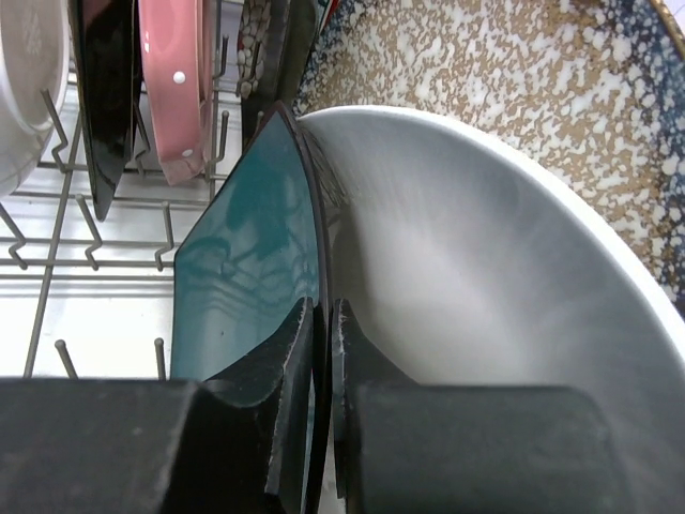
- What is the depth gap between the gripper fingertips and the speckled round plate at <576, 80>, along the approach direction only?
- 0.053 m
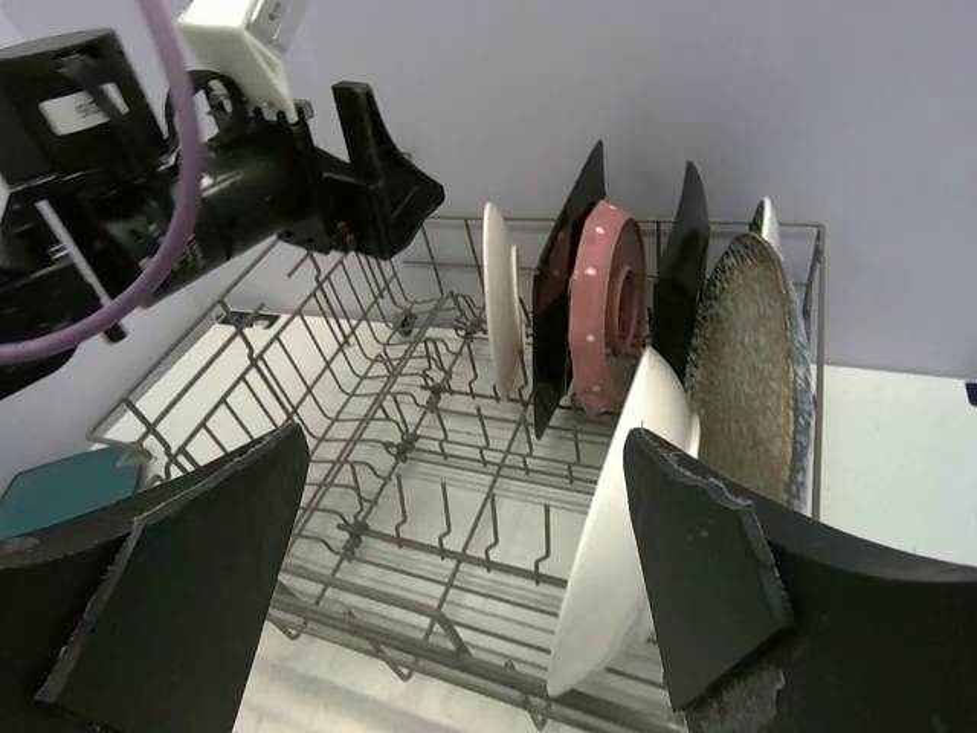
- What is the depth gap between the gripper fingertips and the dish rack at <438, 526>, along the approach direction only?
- 0.169 m
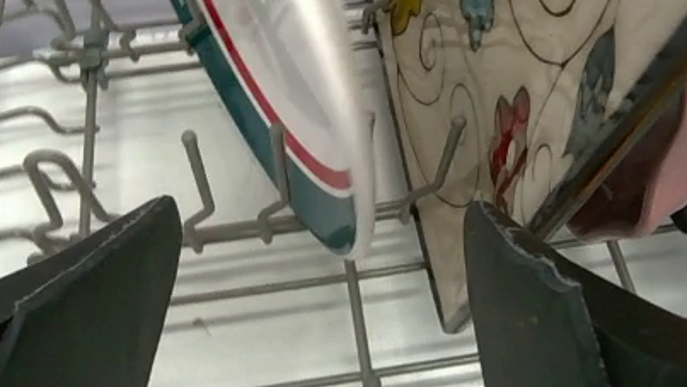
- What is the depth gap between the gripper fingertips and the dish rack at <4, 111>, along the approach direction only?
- 0.138 m
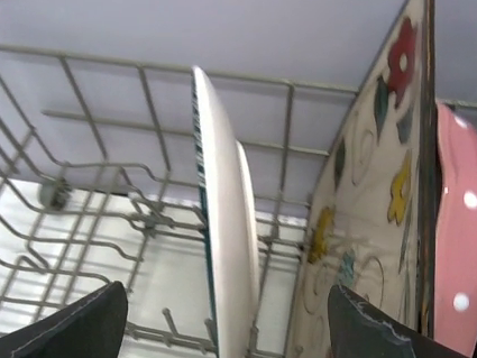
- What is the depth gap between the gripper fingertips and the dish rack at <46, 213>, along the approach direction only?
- 0.201 m
